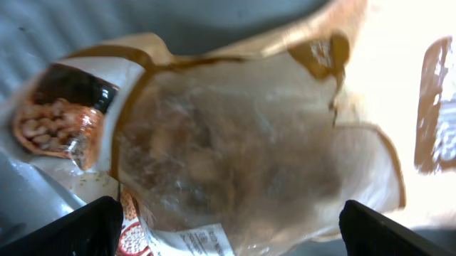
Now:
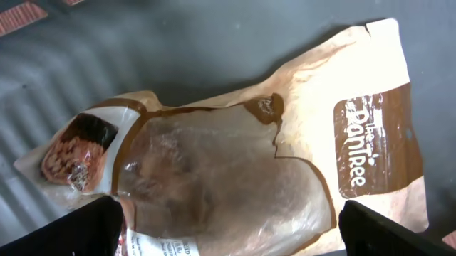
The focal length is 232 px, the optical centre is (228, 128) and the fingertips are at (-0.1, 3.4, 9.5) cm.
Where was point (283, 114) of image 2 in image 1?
[348, 63]
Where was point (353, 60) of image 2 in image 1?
out of view
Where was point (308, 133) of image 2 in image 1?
[382, 88]
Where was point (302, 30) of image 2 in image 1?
out of view
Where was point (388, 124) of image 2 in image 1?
out of view
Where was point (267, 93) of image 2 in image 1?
[324, 32]
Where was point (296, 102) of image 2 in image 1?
[369, 41]
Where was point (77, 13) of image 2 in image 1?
out of view
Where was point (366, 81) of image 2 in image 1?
out of view
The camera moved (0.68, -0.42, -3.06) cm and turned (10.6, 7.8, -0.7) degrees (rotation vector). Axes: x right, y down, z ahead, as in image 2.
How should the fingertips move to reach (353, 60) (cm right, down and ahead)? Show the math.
Match in image 1: out of view, so can't triangulate
Estimated depth ≈ 14.6 cm
Right of the camera = (x − centre x) × depth / focal length = (353 − 228) × 14.6 / 232 = 7.9 cm
Down from the camera = (y − centre y) × depth / focal length = (60 − 128) × 14.6 / 232 = -4.3 cm
From the fingertips = (right, down, depth) − fingertips = (7.9, -4.3, 14.6) − (-0.1, 3.4, 9.5) = (8.0, -7.7, 5.1) cm
Would closing now pinch that exact spot? no
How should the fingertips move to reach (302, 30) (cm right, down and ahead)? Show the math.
Match in image 1: out of view, so can't triangulate
Estimated depth ≈ 14.8 cm
Right of the camera = (x − centre x) × depth / focal length = (302 − 228) × 14.8 / 232 = 4.7 cm
Down from the camera = (y − centre y) × depth / focal length = (30 − 128) × 14.8 / 232 = -6.3 cm
From the fingertips = (right, down, depth) − fingertips = (4.7, -6.3, 14.8) − (-0.1, 3.4, 9.5) = (4.8, -9.7, 5.3) cm
Would closing now pinch that exact spot? no
